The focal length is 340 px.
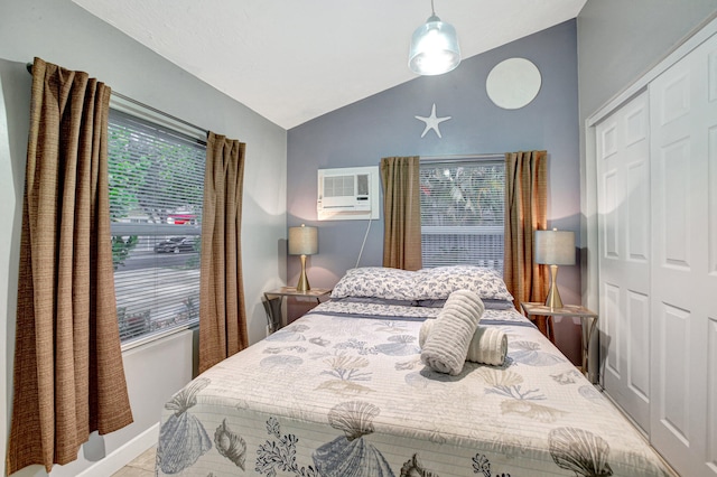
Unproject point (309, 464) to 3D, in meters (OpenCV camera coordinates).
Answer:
(-0.15, 0.69, 1.03)

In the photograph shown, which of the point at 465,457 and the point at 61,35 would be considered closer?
the point at 465,457

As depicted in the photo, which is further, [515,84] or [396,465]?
[515,84]

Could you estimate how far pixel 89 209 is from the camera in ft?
4.93

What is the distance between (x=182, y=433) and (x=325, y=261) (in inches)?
88.3

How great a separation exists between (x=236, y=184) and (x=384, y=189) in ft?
4.26

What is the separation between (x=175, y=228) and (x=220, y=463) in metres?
1.50

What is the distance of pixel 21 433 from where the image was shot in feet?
4.37

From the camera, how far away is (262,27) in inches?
78.7

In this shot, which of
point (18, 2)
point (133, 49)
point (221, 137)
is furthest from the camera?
point (221, 137)

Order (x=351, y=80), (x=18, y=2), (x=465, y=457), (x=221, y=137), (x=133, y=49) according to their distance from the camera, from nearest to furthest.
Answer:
(x=465, y=457) → (x=18, y=2) → (x=133, y=49) → (x=221, y=137) → (x=351, y=80)

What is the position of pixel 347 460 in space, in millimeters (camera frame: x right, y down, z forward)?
(-31, 658, 997)

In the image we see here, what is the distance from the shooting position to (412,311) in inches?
91.1

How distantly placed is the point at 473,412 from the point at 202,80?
253 centimetres

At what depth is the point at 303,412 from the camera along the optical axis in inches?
42.3

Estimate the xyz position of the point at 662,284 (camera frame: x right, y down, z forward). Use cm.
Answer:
(163, 25, 181)

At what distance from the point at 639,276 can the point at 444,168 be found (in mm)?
1653

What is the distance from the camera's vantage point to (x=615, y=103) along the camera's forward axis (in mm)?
2240

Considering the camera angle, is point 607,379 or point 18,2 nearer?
point 18,2

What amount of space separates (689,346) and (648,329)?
0.37m

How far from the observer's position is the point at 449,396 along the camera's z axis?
1.14m

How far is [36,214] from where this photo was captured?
135cm

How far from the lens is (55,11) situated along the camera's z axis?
4.81 ft
